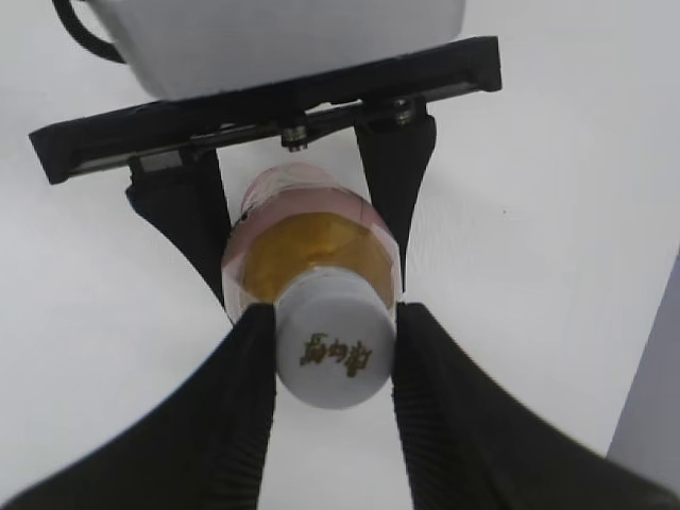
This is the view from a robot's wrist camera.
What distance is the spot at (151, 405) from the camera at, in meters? 0.306 m
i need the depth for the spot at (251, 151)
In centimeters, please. 32.2 cm
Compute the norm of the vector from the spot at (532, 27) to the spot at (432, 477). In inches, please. 14.6 in
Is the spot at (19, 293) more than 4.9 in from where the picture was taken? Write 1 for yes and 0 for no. 1
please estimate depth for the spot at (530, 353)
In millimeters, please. 394 mm
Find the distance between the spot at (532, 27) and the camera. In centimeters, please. 37.9 cm
